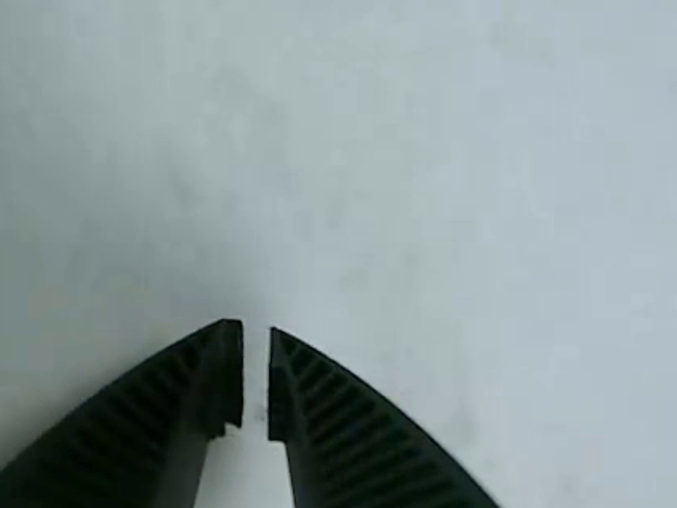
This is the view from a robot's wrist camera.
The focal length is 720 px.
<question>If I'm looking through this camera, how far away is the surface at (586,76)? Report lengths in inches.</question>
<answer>5.9</answer>
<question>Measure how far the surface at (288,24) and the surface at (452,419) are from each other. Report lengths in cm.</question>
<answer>8.3</answer>
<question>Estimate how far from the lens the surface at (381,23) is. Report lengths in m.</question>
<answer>0.145</answer>
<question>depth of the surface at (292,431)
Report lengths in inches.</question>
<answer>4.3</answer>
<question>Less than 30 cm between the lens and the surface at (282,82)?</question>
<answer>yes</answer>
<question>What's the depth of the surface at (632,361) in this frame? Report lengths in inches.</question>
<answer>5.8</answer>
